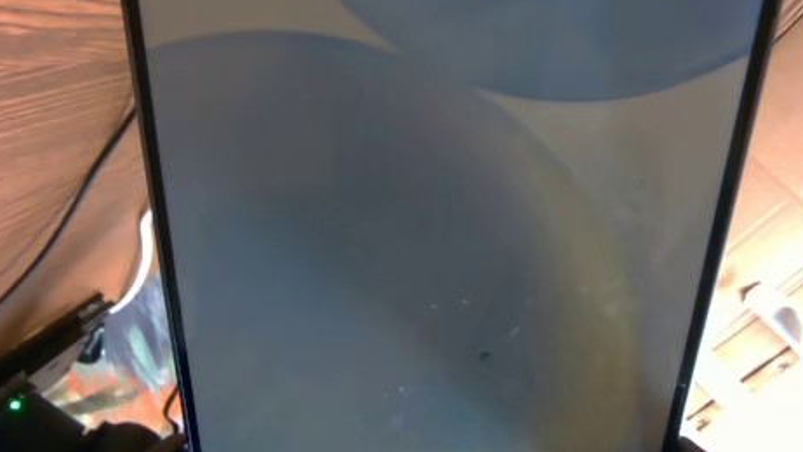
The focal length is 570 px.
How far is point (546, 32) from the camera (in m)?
0.066
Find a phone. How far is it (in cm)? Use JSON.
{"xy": [447, 124], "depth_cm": 7.0}
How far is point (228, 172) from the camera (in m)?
0.072
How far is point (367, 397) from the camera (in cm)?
8.2
